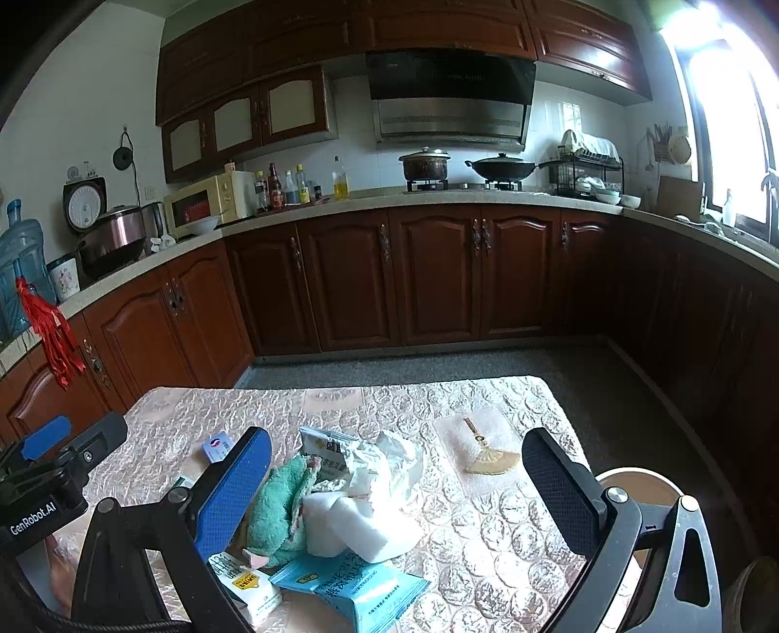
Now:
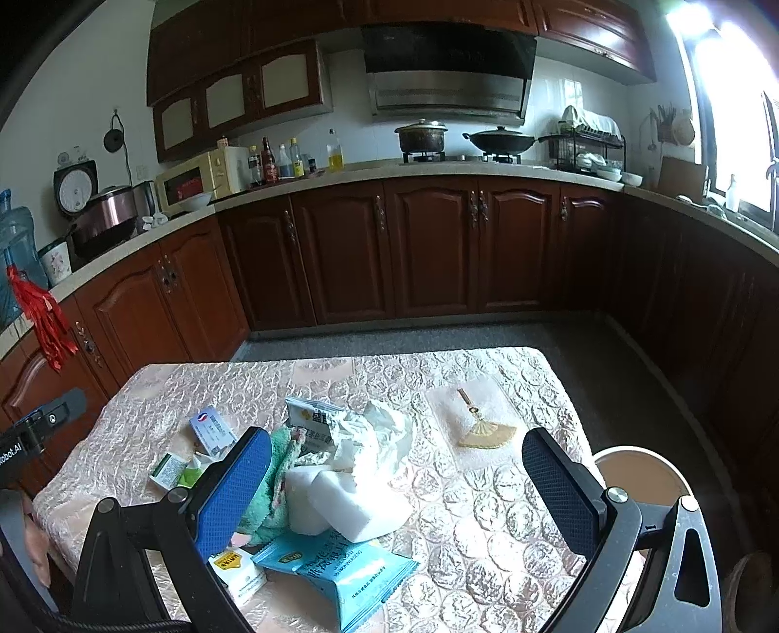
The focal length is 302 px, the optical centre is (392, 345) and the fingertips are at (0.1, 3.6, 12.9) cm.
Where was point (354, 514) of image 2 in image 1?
[371, 536]
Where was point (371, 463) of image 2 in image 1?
[384, 490]
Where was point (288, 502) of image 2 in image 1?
[306, 527]
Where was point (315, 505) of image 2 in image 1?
[333, 529]
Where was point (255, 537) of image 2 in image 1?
[273, 559]
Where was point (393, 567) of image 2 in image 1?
[406, 586]
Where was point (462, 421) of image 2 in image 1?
[469, 449]
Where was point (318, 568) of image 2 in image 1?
[335, 588]
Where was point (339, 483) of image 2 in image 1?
[356, 508]
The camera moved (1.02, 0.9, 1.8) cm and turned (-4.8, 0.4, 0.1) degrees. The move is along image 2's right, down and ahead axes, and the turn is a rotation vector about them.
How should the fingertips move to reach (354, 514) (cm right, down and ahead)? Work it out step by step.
In image 1: (371, 536)
Lens distortion: too large to triangulate
Depth ≈ 18.9 cm
Right of the camera ≈ -2.7 cm
Down from the camera ≈ 12.0 cm
Offset = (right, down, depth) − fingertips = (-2.7, 12.0, 18.9) − (0.1, 3.6, 12.9) = (-2.8, 8.4, 6.0) cm
Between the fingers? no
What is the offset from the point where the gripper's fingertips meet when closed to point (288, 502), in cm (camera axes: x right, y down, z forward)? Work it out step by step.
In image 1: (306, 527)
Lens distortion: large, but it has little effect on this depth
Corrected for the turn = (306, 527) rotated by (4.8, -0.4, -0.1) degrees = (308, 495)
Parallax in x = 308 − 288 = 20 px
Pixels from centre = 308 − 392 = -84 px
Depth = (focal length × move right − pixels from centre × move ahead) / parallax = (302 × 1.02 − (-84) × 1.8) / 20 = (308.04 − (-151.2)) / 20 = 459.24 / 20 = 23.0 cm
Right of the camera ≈ -9.1 cm
Down from the camera ≈ 14.0 cm
Offset = (right, down, depth) − fingertips = (-9.1, 14.0, 23.0) − (0.1, 3.6, 12.9) = (-9.2, 10.4, 10.1) cm
Between the fingers? no
